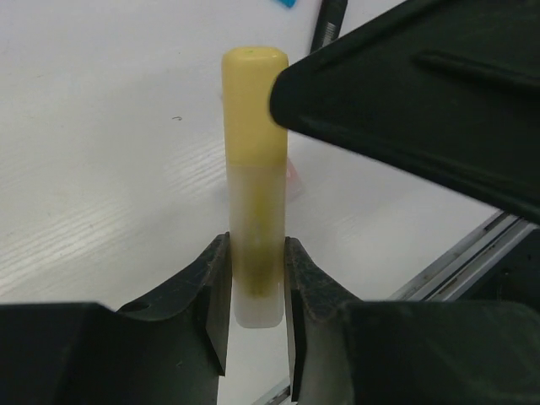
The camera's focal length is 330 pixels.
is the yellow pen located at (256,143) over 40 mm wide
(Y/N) N.
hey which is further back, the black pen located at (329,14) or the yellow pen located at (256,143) The black pen.
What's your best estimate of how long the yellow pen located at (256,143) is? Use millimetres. 121 mm.
